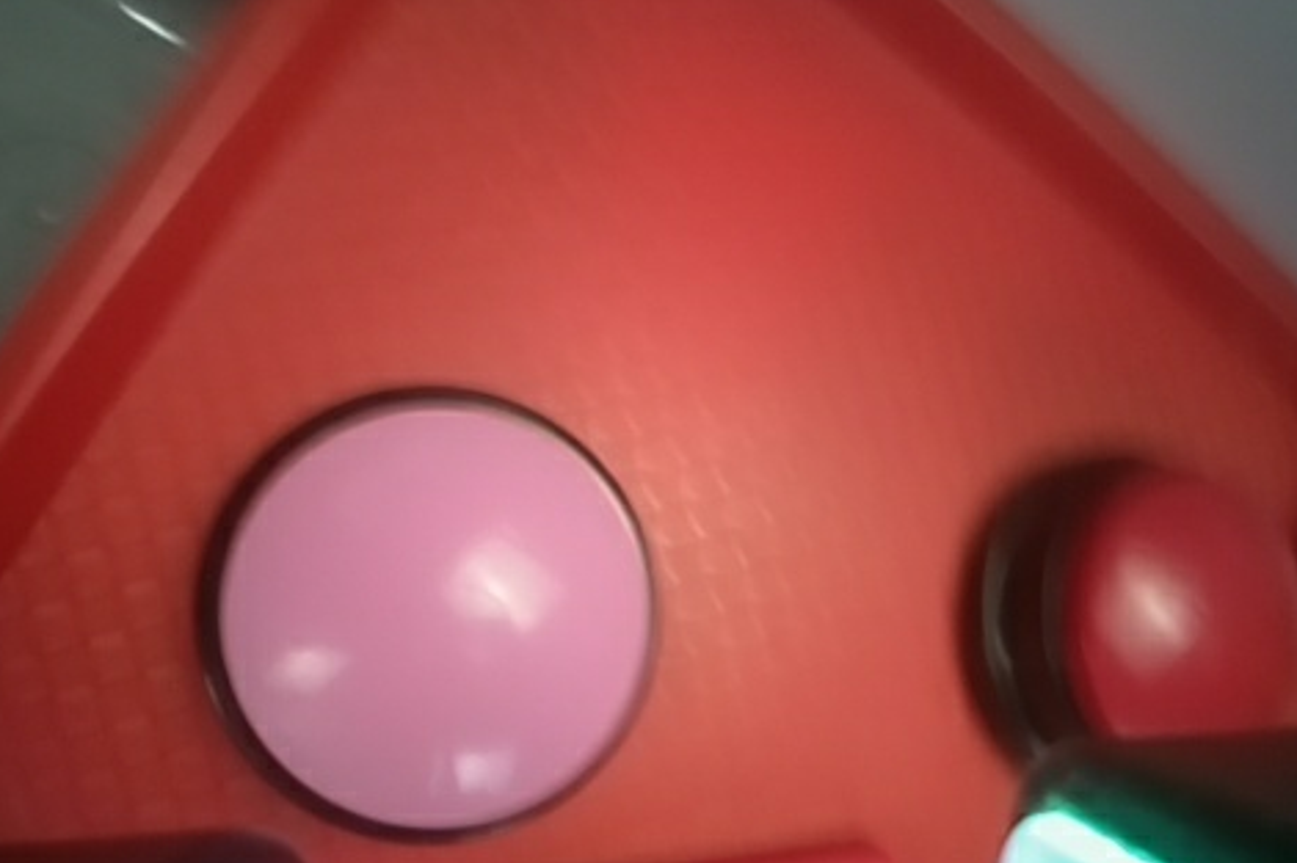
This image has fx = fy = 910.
The red tray at (680, 169) and the pink button at (429, 610) differ in depth, and the closer of them is the pink button.
Edge to edge, the pink button at (429, 610) spans 2.9 inches.
The Euclidean distance from the red tray at (680, 169) to the pink button at (429, 610) measures 4.6 inches.
